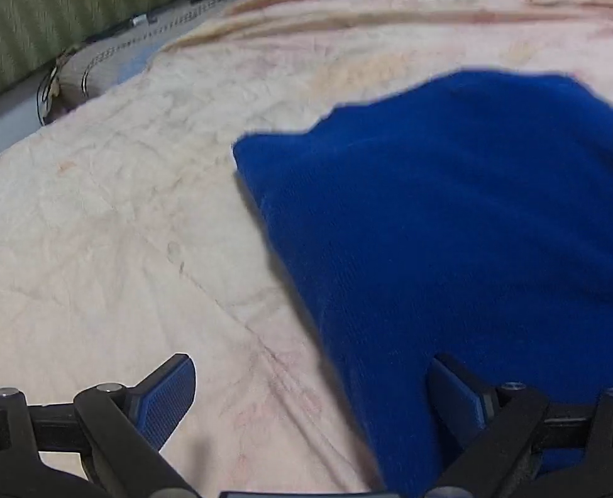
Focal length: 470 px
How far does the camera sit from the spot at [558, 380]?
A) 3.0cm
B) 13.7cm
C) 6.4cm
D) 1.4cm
B
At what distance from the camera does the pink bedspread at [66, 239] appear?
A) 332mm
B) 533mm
A
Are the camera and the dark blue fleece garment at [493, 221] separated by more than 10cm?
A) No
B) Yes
B
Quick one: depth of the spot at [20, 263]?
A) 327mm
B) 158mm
A
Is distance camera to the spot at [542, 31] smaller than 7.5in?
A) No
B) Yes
A
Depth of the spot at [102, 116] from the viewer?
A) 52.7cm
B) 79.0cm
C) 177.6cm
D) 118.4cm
A
